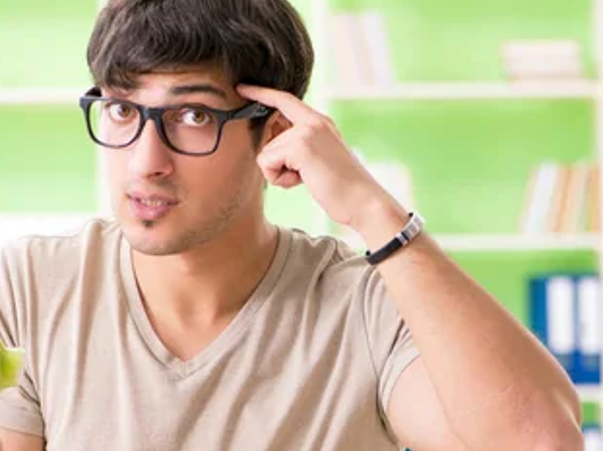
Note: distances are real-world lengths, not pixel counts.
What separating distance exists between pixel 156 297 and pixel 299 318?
0.16 metres

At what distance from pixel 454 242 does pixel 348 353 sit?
279cm

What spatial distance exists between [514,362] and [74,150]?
10.9 feet

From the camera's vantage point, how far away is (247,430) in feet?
5.61

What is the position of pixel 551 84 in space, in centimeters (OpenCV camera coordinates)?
(71, -40, 455)

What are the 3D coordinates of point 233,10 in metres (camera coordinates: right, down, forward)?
(-0.07, -0.23, 1.73)

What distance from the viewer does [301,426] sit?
68.0 inches

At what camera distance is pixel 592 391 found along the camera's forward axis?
14.7 feet

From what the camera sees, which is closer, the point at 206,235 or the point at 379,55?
the point at 206,235

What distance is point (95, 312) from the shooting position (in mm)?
1784

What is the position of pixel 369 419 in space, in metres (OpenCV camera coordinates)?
(0.07, 0.21, 1.75)

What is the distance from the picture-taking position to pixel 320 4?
454 centimetres

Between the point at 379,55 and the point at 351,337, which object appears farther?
the point at 379,55

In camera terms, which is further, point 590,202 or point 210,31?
point 590,202

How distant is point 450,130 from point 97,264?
305cm

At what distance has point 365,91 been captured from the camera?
453cm

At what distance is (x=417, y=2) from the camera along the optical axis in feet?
15.8

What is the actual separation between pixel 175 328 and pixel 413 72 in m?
3.11

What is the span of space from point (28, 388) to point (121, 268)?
0.18 meters

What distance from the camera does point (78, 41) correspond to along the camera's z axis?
479cm

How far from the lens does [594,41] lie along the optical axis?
474 cm
